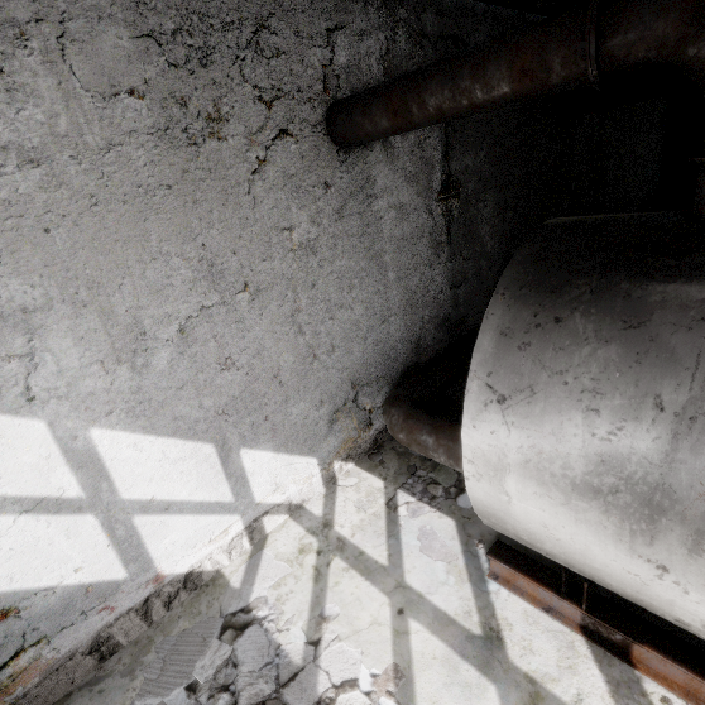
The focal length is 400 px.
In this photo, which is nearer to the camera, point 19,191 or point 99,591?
point 19,191

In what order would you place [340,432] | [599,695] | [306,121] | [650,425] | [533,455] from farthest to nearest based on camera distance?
[340,432], [306,121], [599,695], [533,455], [650,425]

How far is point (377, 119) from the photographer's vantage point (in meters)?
4.74

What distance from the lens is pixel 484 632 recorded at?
4248mm

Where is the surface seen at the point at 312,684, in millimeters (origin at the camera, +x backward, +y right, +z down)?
(-4066, -393, 3274)

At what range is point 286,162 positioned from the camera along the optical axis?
5013mm

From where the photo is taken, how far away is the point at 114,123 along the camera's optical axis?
371 cm

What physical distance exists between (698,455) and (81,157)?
5240mm

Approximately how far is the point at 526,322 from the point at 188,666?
4943 mm

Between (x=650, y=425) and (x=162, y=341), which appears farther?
(x=162, y=341)

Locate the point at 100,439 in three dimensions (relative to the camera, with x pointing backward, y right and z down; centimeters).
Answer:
(-413, -259, 89)

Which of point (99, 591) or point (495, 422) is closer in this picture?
point (495, 422)

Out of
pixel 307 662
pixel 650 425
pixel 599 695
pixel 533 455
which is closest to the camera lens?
pixel 650 425

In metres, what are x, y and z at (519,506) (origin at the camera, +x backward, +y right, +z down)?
(-3.51, 1.43, 1.31)

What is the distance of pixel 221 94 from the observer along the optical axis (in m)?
4.32

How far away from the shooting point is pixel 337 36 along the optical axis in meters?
5.19

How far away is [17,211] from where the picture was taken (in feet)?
11.0

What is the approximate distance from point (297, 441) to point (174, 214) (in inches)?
136

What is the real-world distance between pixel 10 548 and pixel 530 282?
5315mm

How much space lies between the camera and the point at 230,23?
4.25m

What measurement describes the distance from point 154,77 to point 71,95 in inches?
31.4

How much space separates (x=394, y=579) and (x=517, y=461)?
258cm

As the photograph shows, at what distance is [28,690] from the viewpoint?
412 centimetres
